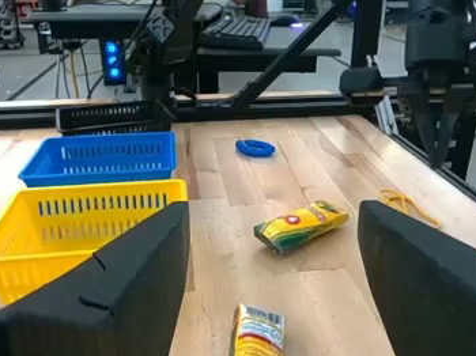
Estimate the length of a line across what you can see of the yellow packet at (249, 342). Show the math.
Actual span ≈ 3.2 cm
Endpoints: (231, 342), (282, 343)
Span in the image = sqrt((282 - 231)^2 + (343 - 342)^2) = 51 px
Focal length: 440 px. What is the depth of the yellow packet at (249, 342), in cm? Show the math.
Distance = focal length * actual span / span in the image = 440 * 3.2 / 51 = 27.6 cm
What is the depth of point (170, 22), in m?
0.669
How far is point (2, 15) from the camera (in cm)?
476.9
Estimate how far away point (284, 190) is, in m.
0.521
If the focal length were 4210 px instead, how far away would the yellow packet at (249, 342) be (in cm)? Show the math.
Distance = focal length * actual span / span in the image = 4210 * 3.2 / 51 = 264.2 cm
